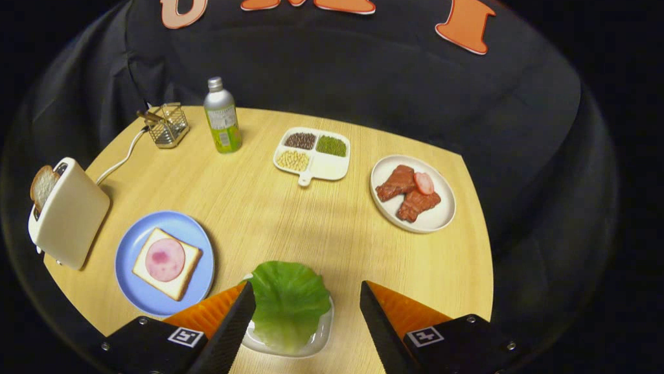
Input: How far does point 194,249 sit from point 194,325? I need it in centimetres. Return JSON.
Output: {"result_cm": 24.0}
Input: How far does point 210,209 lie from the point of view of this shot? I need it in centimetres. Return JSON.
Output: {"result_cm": 33.9}
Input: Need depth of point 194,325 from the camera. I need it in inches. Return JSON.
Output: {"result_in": 2.6}
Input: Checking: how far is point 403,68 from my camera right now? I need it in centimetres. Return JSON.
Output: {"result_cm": 42.3}
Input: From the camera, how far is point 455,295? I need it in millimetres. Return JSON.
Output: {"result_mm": 290}
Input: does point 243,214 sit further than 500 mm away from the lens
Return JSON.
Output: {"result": false}
